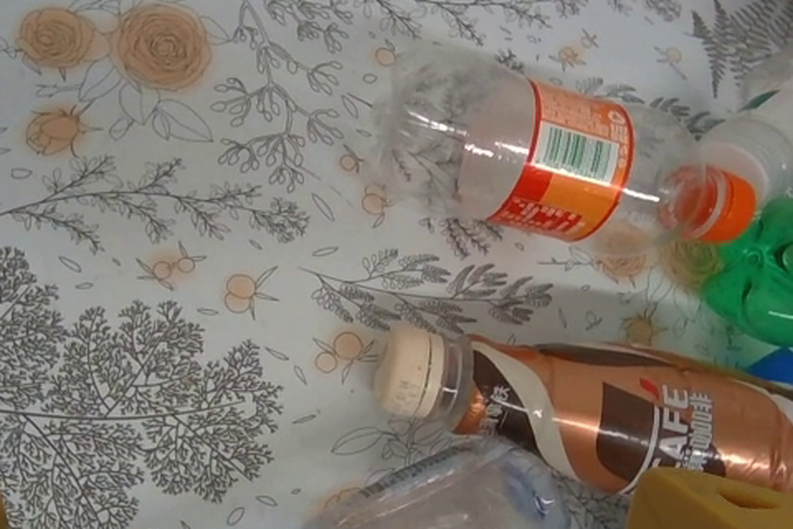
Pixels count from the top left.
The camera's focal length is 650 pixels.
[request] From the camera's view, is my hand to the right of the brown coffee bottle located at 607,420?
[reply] No.
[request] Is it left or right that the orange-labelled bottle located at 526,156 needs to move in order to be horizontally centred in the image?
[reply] Left.
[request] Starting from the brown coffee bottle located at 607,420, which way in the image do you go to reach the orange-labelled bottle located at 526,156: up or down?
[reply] Up.
